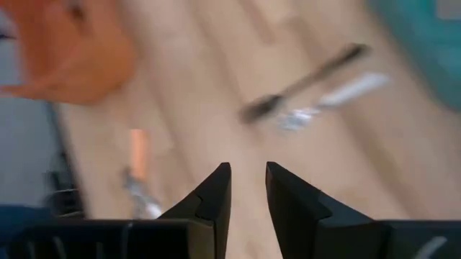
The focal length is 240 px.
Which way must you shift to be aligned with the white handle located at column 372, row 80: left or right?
Right, no doubt.
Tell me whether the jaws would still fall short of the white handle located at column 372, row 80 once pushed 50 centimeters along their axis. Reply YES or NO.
NO.
